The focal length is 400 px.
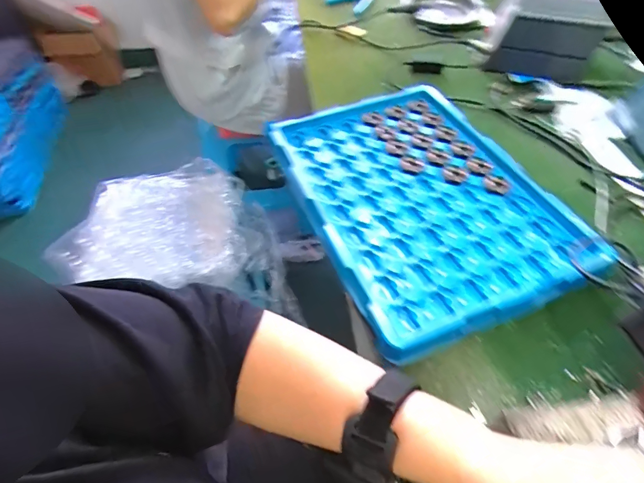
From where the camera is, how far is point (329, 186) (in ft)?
1.695

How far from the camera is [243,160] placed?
1630 mm

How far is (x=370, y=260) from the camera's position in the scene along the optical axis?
0.435m

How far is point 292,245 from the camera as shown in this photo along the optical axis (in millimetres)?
1377

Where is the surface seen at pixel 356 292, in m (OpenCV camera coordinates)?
(0.034, 0.052, 0.399)

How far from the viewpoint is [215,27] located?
76.9cm

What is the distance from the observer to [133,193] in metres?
0.932

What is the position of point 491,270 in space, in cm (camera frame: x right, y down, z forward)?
(18.0, 3.1, 42.2)

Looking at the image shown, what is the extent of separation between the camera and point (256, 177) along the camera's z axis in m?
1.687

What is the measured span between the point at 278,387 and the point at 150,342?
9.8 cm

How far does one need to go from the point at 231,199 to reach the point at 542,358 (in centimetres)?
72.2

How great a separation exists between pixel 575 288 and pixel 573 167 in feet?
0.675

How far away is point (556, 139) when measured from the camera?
1.879 feet

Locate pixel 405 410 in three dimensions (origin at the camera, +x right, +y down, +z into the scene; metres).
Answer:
(0.052, 0.105, 0.246)

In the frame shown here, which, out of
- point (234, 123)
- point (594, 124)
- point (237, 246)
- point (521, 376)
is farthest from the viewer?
point (234, 123)

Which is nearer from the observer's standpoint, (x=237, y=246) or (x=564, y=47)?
(x=564, y=47)

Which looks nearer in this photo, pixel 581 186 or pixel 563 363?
pixel 563 363

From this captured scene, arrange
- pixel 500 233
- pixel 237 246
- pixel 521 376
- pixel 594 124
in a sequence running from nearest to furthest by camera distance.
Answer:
pixel 521 376 < pixel 500 233 < pixel 594 124 < pixel 237 246

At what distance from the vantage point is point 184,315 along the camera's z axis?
266mm

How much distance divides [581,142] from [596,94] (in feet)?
0.456

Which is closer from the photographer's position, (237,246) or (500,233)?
(500,233)

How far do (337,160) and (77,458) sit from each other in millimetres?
428

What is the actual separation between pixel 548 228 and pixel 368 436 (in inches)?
13.53
